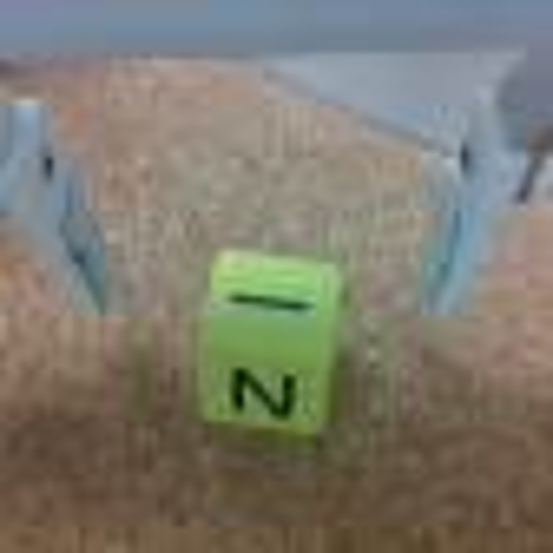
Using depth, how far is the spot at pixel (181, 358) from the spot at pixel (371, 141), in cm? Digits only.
12.1
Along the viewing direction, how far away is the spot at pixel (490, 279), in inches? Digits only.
9.0
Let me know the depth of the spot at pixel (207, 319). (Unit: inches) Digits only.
6.6
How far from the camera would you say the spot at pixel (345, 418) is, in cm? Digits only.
19.3
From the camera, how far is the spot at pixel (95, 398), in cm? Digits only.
19.6
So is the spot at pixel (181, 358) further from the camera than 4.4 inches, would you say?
yes
